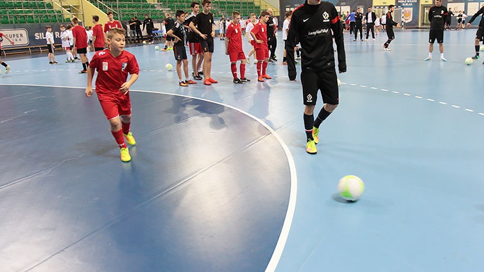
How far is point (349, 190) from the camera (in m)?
3.984
